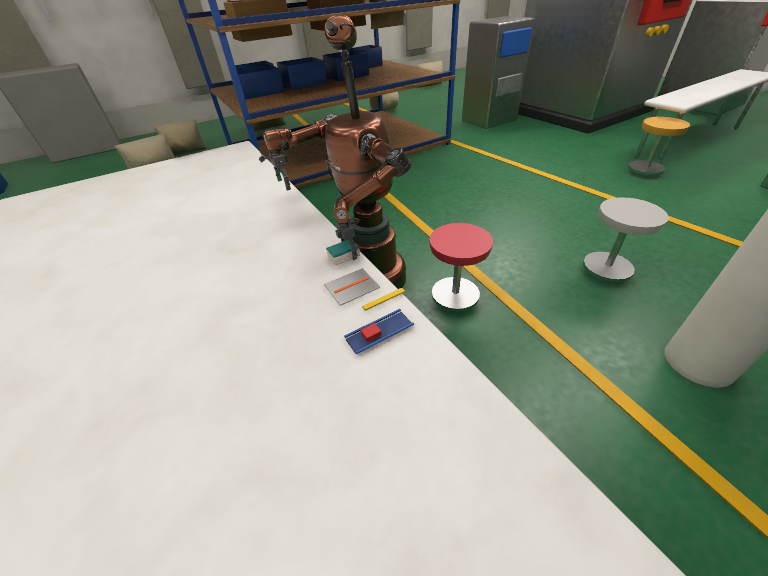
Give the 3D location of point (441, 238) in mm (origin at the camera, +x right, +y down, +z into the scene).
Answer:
(391, -337, 2392)

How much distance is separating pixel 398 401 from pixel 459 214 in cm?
279.6

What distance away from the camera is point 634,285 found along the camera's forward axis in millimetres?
2725

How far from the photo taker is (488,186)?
4105mm

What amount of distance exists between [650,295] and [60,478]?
134.92 inches

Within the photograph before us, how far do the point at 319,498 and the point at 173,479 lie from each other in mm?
469

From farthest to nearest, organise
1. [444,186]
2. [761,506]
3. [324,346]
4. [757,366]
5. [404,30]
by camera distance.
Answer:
1. [404,30]
2. [444,186]
3. [757,366]
4. [761,506]
5. [324,346]

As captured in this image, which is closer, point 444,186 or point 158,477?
point 158,477

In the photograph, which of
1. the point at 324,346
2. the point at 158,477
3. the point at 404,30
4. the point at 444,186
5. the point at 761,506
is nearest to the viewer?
the point at 158,477

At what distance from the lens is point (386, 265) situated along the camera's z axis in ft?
8.703

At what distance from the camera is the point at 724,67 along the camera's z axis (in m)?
4.999

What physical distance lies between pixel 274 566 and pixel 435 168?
4.413m

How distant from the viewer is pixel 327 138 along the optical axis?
2.097 metres

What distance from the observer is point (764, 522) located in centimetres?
154.4

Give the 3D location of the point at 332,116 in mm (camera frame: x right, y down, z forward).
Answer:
(-329, -1097, 2249)

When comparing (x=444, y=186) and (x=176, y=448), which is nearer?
(x=176, y=448)

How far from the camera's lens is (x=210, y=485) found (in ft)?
3.511

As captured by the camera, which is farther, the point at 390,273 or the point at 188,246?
the point at 390,273

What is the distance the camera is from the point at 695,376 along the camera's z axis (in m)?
2.061

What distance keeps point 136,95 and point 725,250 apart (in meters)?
8.486

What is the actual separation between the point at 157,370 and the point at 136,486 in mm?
456

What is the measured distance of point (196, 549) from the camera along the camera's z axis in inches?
37.38

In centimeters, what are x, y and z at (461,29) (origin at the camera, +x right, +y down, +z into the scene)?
(191.1, -637.3, 866.6)
